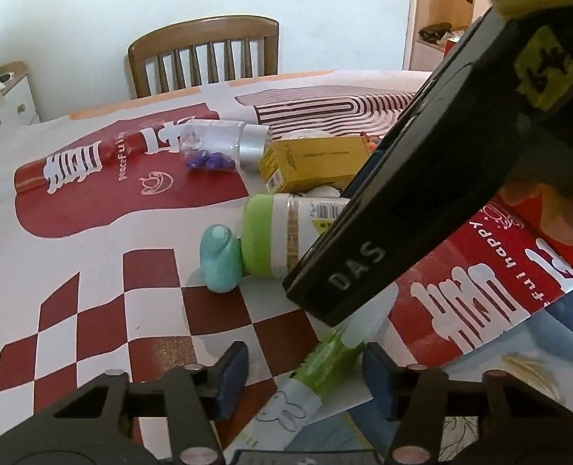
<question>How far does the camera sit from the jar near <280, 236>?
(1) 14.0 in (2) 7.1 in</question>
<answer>2</answer>
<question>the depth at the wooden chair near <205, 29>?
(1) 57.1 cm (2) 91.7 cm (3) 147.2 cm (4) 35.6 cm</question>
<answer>2</answer>
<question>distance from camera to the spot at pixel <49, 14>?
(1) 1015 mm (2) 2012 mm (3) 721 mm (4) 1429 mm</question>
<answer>3</answer>
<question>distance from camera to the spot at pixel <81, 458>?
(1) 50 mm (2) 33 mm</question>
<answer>1</answer>
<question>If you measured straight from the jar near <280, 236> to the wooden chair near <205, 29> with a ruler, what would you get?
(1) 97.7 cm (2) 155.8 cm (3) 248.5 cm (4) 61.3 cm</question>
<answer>1</answer>
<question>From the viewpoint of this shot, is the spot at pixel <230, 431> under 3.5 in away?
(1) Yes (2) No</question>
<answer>2</answer>
